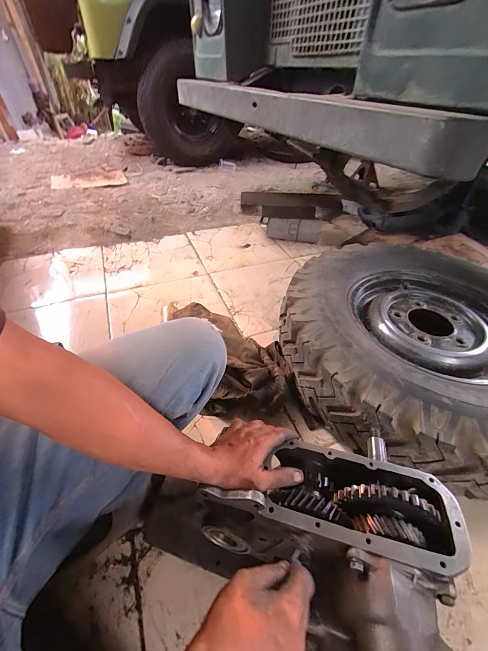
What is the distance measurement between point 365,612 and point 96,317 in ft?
3.340

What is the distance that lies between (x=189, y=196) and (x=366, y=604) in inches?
77.39

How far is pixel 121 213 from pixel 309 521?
65.93 inches

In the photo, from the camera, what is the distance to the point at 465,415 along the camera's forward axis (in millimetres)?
515

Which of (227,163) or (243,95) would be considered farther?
(227,163)

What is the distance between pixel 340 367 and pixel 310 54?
3.965 ft

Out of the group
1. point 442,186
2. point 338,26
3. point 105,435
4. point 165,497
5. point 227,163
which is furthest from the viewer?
point 227,163

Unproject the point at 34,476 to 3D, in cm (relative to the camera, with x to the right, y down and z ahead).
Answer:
(-23.9, 17.2, 32.4)

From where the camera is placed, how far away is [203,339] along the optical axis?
1.353 feet

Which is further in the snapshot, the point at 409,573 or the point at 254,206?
the point at 254,206

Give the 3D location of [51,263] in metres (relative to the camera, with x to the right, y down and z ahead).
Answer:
(-0.823, -0.265, 1.213)

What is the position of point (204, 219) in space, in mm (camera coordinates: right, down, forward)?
(-217, -587, 1577)

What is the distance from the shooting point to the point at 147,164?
2.308 m

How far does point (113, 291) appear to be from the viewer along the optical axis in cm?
110.1

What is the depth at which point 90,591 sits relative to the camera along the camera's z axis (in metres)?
0.477

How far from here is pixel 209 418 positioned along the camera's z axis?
2.350ft

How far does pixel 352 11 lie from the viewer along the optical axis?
890 mm

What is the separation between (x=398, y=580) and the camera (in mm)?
324

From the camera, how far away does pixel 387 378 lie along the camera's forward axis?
1.849ft

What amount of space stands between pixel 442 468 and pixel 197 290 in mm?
882

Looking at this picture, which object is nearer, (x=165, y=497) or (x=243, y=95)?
(x=165, y=497)

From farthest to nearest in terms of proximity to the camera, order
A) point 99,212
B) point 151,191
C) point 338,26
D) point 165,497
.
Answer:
point 151,191, point 99,212, point 338,26, point 165,497

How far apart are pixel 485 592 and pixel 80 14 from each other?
3.086m
